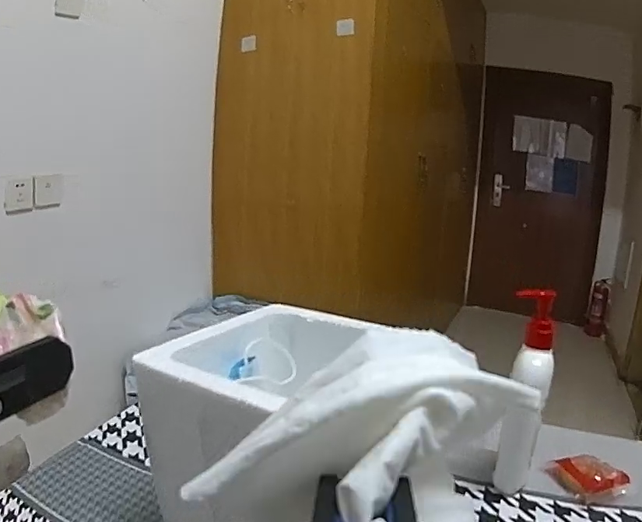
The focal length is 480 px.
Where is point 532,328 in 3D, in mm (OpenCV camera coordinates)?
(191, 56, 400)

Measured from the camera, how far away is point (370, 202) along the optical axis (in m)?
1.573

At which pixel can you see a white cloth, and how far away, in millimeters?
(394, 414), 105 millimeters

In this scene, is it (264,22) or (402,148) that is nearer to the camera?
(264,22)

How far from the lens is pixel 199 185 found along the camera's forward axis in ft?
5.526

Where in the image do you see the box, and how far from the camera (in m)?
(205,397), 0.274 m

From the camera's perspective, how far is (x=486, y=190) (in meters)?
3.744

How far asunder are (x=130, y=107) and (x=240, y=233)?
624mm

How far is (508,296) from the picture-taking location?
12.366 feet

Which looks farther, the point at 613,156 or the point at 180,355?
the point at 613,156

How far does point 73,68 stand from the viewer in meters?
1.116

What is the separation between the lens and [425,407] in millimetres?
107

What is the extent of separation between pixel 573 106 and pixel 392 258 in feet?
8.506

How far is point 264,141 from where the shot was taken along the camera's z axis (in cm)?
163.3

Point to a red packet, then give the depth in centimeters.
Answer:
[588, 475], 38.7 centimeters

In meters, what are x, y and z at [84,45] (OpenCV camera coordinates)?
(-0.659, -0.638, 1.128)

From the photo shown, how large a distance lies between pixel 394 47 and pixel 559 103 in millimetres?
2467

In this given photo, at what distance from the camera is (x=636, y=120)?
2897 millimetres

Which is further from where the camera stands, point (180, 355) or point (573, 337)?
point (573, 337)

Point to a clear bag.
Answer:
[256, 366]

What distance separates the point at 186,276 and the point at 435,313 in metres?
1.703
